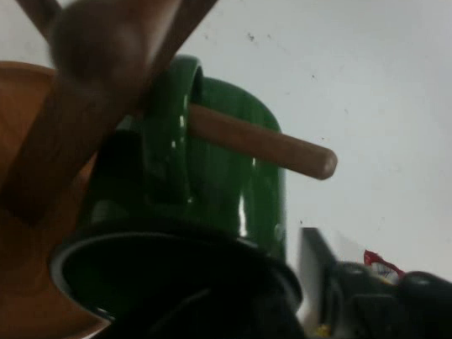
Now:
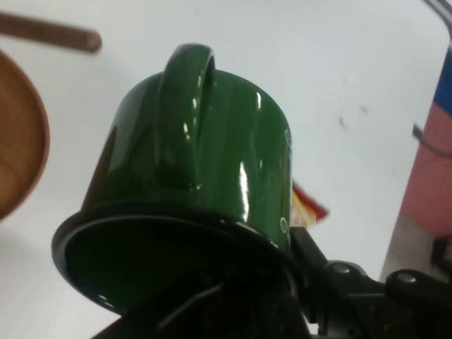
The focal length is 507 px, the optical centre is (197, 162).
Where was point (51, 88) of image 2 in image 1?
hidden
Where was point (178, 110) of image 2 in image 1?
moved
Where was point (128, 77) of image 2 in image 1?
hidden
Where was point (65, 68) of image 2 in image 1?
hidden
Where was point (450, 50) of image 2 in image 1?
out of view
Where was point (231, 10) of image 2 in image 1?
[347, 80]
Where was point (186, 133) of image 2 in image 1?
moved
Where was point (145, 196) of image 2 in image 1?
moved
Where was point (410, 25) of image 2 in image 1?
out of view
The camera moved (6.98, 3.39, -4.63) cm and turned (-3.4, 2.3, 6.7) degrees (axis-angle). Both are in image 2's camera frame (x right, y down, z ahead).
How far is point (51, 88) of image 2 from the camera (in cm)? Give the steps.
Same point in image 1: hidden, so can't triangulate
Depth by eye ≈ 36.9 cm
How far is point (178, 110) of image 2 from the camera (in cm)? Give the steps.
Same point in image 1: it moved, so can't triangulate
Depth by eye ≈ 13.1 cm
